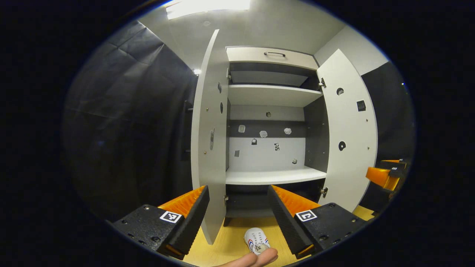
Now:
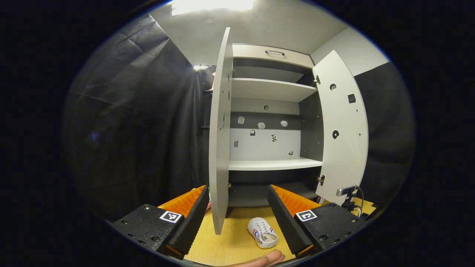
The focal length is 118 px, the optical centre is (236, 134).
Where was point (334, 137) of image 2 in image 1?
[341, 149]
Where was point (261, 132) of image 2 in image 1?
[263, 141]
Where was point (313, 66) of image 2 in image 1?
[317, 67]
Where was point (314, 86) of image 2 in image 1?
[320, 91]
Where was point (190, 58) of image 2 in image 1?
[189, 63]
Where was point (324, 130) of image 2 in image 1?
[330, 139]
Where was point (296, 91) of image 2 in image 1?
[300, 96]
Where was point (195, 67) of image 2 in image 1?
[195, 72]
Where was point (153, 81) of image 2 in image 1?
[149, 91]
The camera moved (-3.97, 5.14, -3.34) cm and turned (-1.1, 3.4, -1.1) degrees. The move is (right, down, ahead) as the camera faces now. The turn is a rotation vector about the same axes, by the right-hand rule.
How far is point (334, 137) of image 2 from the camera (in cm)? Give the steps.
Match in image 1: (341, 149)
Lens distortion: too large to triangulate
Depth by eye ~ 39.1 cm
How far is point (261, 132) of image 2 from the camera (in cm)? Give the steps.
Match in image 1: (263, 141)
Lens distortion: small
Without the rotation = (263, 141) rotated by (1.1, -3.4, 1.1) degrees = (256, 139)
Shift in y = 139 - 132 = 7 px, too small to triangulate
Depth by eye ~ 78.0 cm
